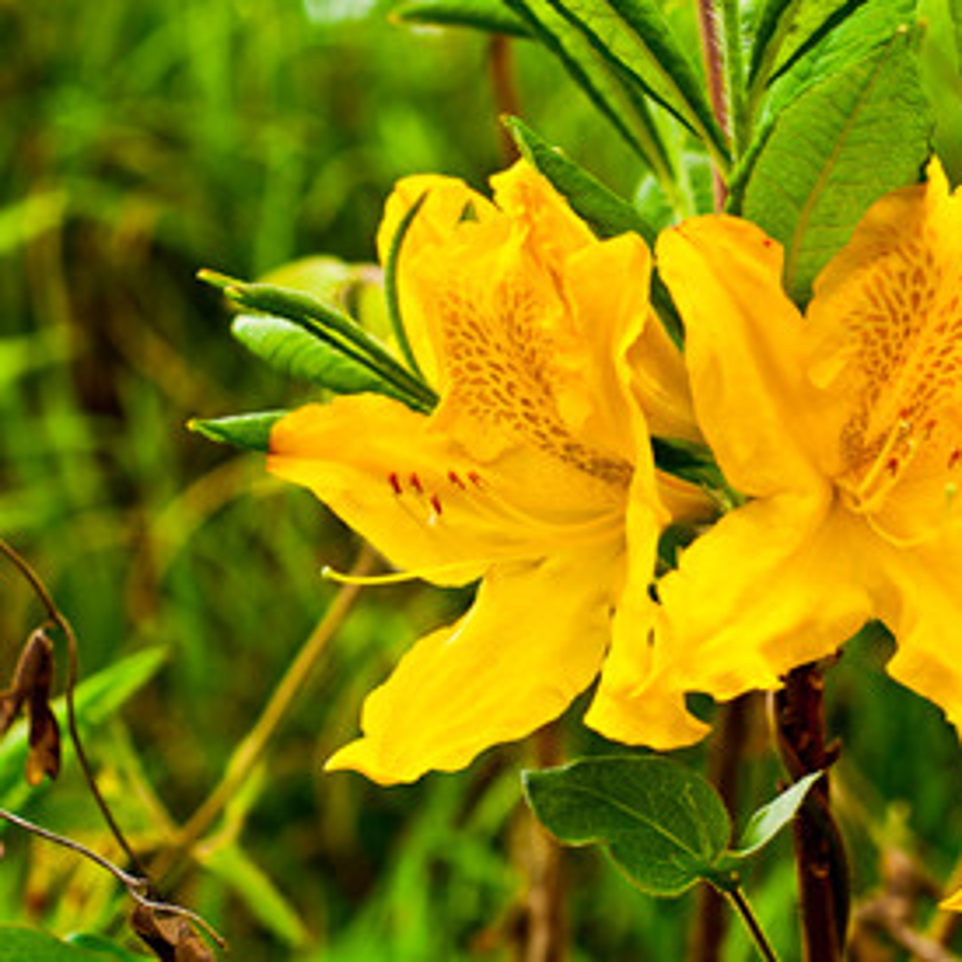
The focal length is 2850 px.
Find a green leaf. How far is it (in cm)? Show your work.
Pixel: (837, 155)
Edges: (785, 285), (914, 33)
Size in pixels = √((914 − 785)² + (285 − 33)²) = 283 px
Physical size ≈ 3.0 cm
Distance = focal length × physical size ÷ size in pixels = 2850 × 3.0 ÷ 283 = 30.2 cm
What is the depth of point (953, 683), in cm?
28.9
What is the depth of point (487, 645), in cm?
31.3
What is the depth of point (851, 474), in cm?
31.5
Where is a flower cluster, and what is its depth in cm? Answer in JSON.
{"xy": [827, 501], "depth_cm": 30.8}
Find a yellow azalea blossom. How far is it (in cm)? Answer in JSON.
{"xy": [893, 463], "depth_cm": 31.5}
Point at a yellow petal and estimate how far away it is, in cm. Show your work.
Pixel: (432, 487)
Edges: (271, 439), (617, 540)
Size in pixels = √((617 − 271)² + (540 − 439)²) = 360 px
Physical size ≈ 4.1 cm
Distance = focal length × physical size ÷ size in pixels = 2850 × 4.1 ÷ 360 = 32.5 cm
